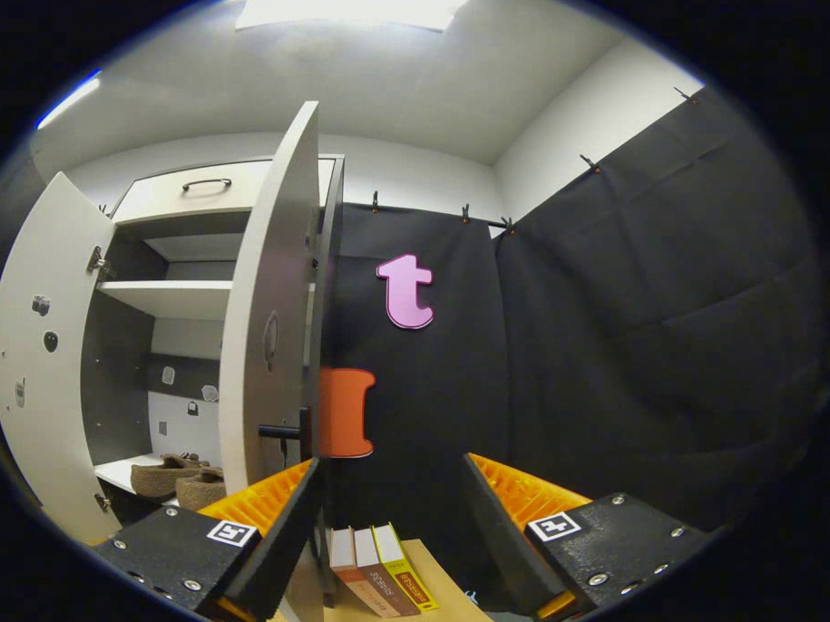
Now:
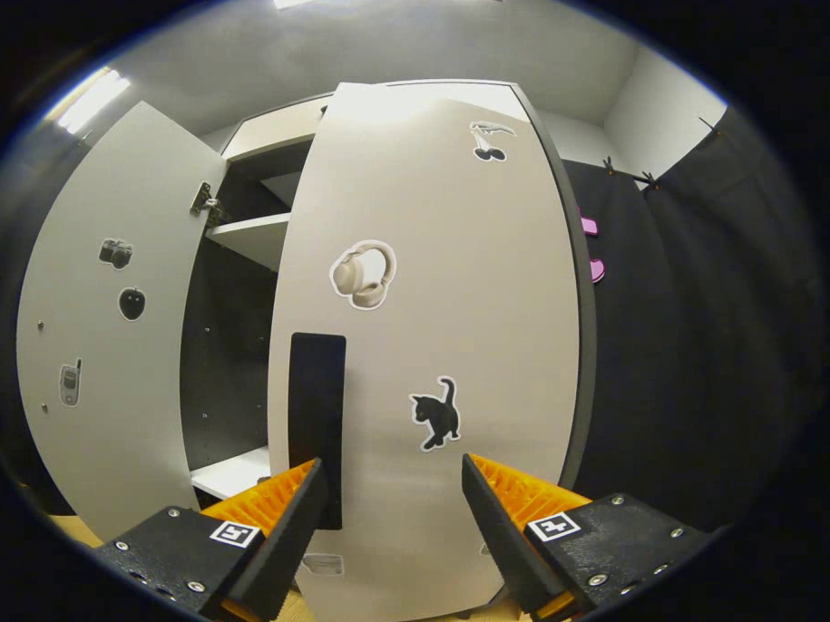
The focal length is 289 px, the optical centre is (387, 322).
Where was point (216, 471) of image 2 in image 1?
[112, 466]
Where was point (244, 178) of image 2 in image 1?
[128, 238]
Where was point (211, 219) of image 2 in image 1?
[101, 276]
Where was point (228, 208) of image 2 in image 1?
[113, 266]
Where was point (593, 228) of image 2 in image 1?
[428, 278]
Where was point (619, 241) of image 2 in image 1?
[455, 287]
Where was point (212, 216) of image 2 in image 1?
[101, 273]
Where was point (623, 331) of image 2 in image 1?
[447, 368]
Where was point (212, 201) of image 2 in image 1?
[102, 261]
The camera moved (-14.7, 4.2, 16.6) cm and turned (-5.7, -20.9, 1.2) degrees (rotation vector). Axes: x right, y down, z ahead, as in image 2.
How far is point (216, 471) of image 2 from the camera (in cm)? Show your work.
In image 1: (112, 466)
Lens distortion: too large to triangulate
Estimated depth: about 37.7 cm
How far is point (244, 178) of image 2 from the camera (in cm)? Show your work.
In image 1: (128, 238)
Lens distortion: too large to triangulate
Estimated depth: about 42.7 cm
